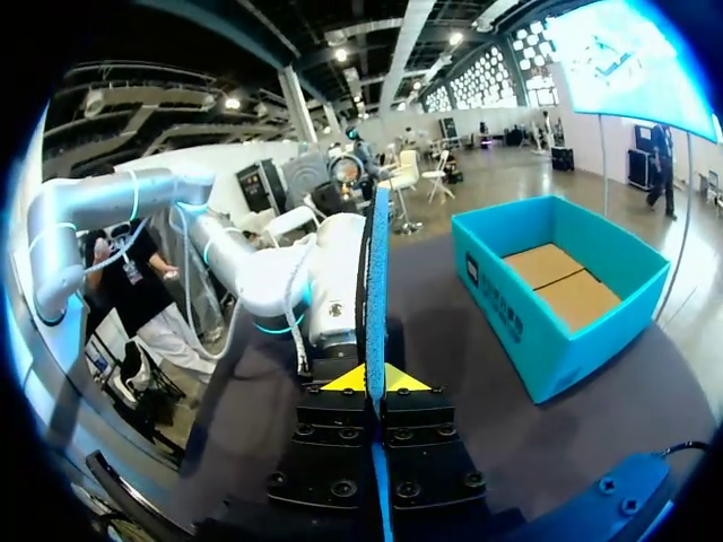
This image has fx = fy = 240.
[request] In this picture, how far from the camera is the spot at (x=262, y=204)?
A: 4.36 meters
B: 2.29 meters
C: 0.63 meters
D: 1.20 meters
[reply] A: 4.36 meters
[request] camera to the insole at (x=375, y=294) distance pls
A: 0.05 meters
B: 0.17 meters
C: 0.29 meters
D: 0.10 meters
[reply] D: 0.10 meters
[request] which one is more distant the spot at (x=411, y=199) or the spot at (x=306, y=183)
A: the spot at (x=411, y=199)
B: the spot at (x=306, y=183)
[reply] A: the spot at (x=411, y=199)
